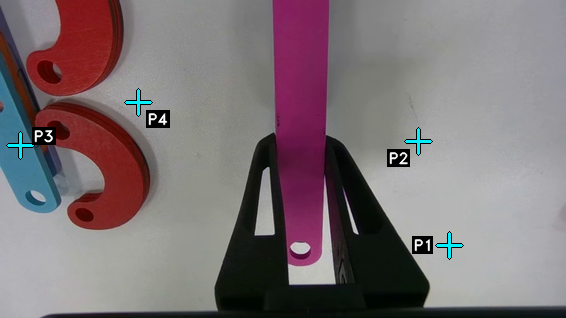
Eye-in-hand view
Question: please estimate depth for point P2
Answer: approximately 13.8 cm

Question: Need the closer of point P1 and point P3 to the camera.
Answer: point P3

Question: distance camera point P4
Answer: approximately 13.3 cm

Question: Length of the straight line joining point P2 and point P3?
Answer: approximately 18.9 cm

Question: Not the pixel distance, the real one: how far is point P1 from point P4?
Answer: approximately 18.8 cm

